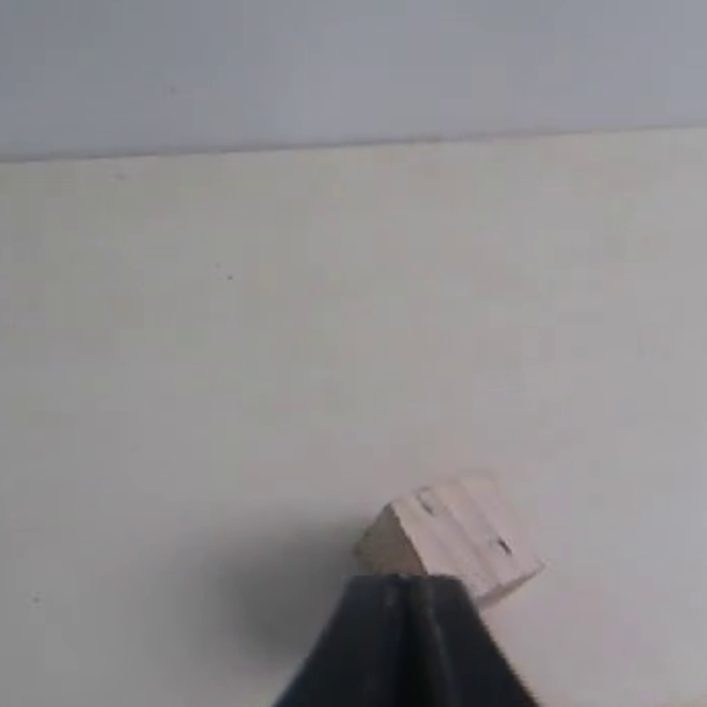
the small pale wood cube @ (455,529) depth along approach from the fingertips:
25.8 cm
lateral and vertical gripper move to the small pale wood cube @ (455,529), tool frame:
right by 1.9 cm, then down by 12.6 cm
